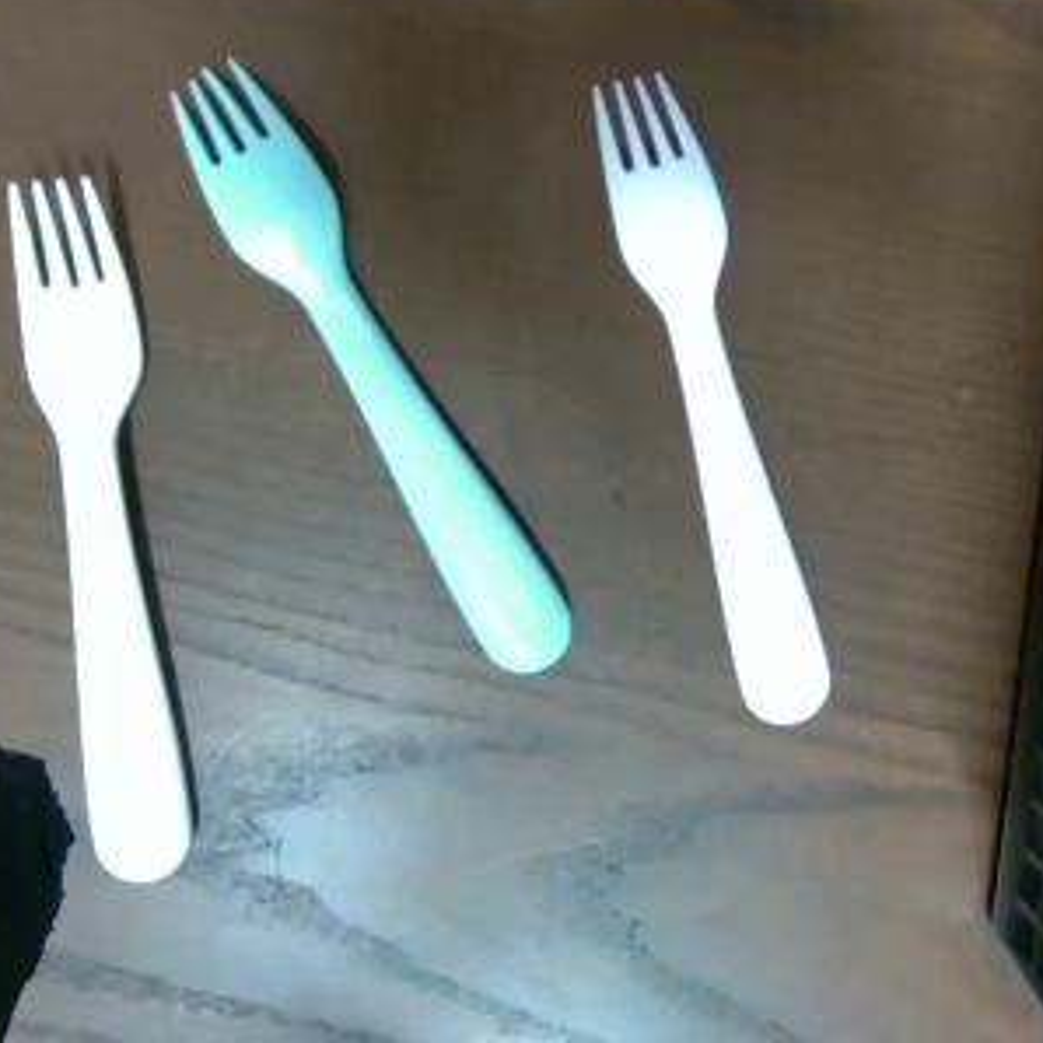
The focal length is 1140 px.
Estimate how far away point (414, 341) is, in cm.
26.9
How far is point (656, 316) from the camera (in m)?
0.274
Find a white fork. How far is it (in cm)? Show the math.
Position in the image: (75, 295)
Edges: (62, 181), (149, 879)
Apparent span = √((149 - 62)² + (879 - 181)²) = 703 px
True span ≈ 16.3 cm
Distance from the camera = focal length × true span / apparent span = 1140 × 16.3 / 703 = 26.4 cm
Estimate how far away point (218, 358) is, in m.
0.265
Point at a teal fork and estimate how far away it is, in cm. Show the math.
Position in the image: (264, 183)
Edges: (201, 75), (538, 669)
Apparent span = √((538 - 201)² + (669 - 75)²) = 683 px
True span ≈ 15.9 cm
Distance from the camera = focal length × true span / apparent span = 1140 × 15.9 / 683 = 26.5 cm
